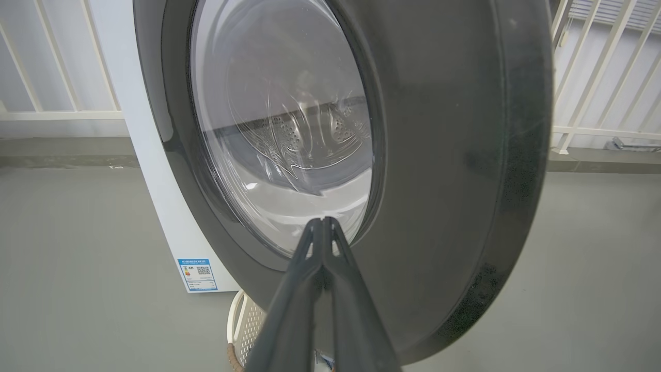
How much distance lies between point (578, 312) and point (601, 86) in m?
1.291

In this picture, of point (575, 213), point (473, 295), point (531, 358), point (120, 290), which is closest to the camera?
point (473, 295)

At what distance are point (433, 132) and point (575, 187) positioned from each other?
1.591 metres

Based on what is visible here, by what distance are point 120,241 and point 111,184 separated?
1.488ft

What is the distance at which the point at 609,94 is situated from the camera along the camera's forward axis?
124.8 centimetres

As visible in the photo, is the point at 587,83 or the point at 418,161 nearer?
the point at 418,161

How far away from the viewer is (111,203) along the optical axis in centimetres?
94.1

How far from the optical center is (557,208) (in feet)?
3.379

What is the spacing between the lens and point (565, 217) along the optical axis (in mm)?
978

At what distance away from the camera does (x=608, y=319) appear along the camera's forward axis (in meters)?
0.585

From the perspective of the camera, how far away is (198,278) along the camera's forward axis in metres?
0.575

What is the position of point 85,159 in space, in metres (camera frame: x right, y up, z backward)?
(-1.177, 0.109, -1.196)

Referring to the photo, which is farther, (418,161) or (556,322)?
(556,322)

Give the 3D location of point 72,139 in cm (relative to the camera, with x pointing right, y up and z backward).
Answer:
(-138.3, 23.4, -132.0)

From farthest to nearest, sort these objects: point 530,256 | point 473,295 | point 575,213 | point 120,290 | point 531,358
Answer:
point 575,213
point 530,256
point 120,290
point 531,358
point 473,295

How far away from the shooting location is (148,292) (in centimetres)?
61.3

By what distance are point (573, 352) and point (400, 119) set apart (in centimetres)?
74.5

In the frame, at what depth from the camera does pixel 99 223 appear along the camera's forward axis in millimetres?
838

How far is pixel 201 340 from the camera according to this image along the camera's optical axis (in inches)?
20.51

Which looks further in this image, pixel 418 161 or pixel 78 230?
pixel 78 230

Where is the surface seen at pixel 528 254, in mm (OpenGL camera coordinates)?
(632, -230, -789)

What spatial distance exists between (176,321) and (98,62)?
1.156 metres

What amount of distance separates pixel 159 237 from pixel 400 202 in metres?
0.867
